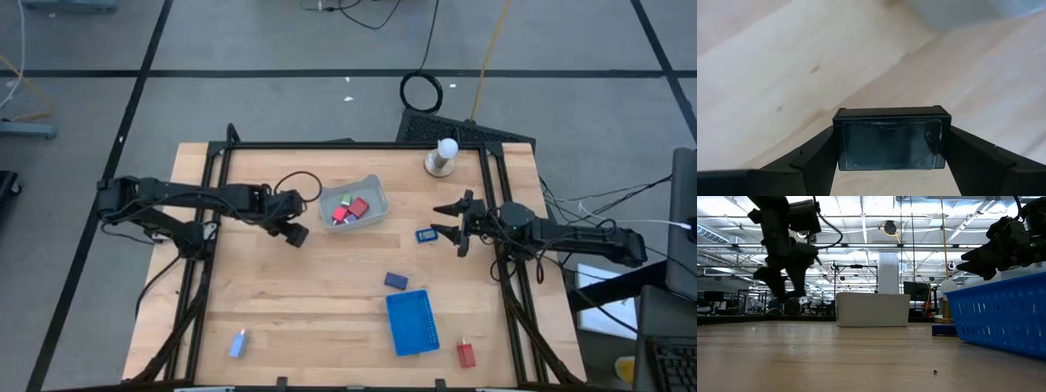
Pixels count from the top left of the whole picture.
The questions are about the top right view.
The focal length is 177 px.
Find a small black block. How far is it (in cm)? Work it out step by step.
Location: (891, 138)
Edge pixels: (836, 140), (947, 137)
Apparent size = √((947 − 836)² + (140 − 137)²) = 111 px
Actual size ≈ 6.0 cm
Depth = focal length × actual size ÷ apparent size = 177 × 6.0 ÷ 111 = 9.6 cm
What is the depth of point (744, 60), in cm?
14.4
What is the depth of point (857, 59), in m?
0.165
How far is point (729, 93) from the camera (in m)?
0.145
